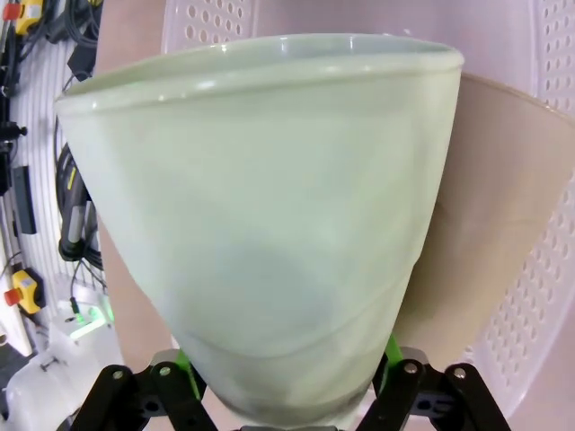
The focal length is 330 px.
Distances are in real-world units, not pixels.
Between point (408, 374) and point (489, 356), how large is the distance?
0.140m

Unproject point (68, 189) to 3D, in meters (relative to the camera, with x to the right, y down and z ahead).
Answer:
(-0.343, -0.059, 0.423)

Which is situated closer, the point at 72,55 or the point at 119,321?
the point at 119,321

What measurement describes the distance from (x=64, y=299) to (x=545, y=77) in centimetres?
79.7

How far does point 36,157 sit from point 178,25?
23.54 inches

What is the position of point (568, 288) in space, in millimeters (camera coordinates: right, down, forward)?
(127, 28, 108)

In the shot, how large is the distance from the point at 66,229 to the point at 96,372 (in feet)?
0.796

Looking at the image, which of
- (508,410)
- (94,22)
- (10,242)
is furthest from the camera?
(10,242)

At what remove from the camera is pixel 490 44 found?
15.2 cm

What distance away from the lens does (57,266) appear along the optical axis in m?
0.556

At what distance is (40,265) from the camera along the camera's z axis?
22.94 inches

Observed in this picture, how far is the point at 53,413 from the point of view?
34.8 cm

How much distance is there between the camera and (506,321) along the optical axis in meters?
0.169

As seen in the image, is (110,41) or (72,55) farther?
(72,55)

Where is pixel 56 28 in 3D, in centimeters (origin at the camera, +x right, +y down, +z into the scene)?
(-40.0, -34.0, 37.6)

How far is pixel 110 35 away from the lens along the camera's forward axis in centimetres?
22.9

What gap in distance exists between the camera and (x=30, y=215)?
1.775 ft

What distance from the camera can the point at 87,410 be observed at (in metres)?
0.069

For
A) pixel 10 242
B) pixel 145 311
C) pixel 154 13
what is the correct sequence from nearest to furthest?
pixel 154 13, pixel 145 311, pixel 10 242

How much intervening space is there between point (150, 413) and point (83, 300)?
1.823ft

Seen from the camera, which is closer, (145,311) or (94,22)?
(145,311)

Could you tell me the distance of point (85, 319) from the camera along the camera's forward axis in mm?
492

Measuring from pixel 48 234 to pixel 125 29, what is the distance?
0.514m
